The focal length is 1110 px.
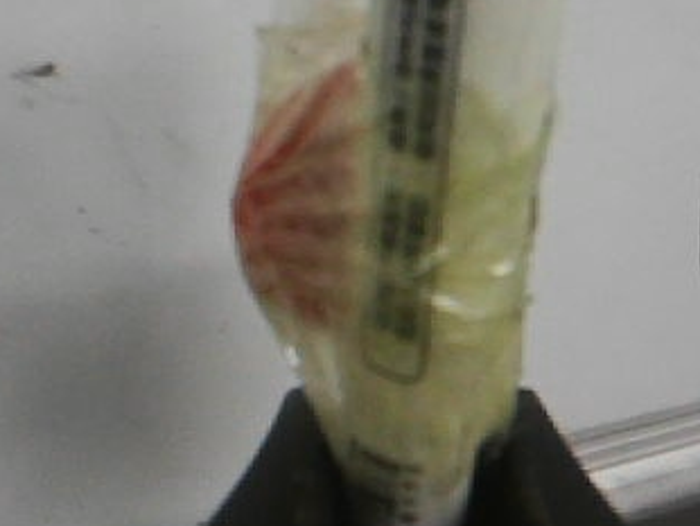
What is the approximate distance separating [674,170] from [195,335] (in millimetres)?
87

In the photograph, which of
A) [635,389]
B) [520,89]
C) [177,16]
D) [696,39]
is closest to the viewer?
[520,89]

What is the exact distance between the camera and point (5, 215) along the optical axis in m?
0.151

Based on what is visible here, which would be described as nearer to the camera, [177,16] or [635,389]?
[177,16]

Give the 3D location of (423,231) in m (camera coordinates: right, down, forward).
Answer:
(0.006, -0.002, 0.087)

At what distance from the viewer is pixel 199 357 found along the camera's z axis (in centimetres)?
16.9

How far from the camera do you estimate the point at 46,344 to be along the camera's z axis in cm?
15.9

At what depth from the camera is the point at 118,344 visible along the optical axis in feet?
0.536

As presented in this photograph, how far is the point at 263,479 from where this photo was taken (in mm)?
95

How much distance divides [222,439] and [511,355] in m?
0.086

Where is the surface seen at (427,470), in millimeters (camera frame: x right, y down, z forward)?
(7, 18, 98)

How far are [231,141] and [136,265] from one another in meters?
0.022

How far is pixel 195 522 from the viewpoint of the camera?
0.179m

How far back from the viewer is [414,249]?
0.289 feet

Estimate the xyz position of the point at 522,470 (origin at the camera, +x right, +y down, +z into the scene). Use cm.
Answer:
(1.5, 1.8, 9.7)

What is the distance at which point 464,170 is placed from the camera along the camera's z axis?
8.4 cm

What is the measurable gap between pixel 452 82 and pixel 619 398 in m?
0.135

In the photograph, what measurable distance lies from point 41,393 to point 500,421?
0.082 meters

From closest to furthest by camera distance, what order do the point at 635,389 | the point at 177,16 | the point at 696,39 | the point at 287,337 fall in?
the point at 287,337 < the point at 177,16 < the point at 696,39 < the point at 635,389

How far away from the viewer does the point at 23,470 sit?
0.542 feet

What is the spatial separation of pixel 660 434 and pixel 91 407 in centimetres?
10.5

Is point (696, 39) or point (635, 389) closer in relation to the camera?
point (696, 39)

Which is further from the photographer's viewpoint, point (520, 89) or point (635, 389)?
point (635, 389)
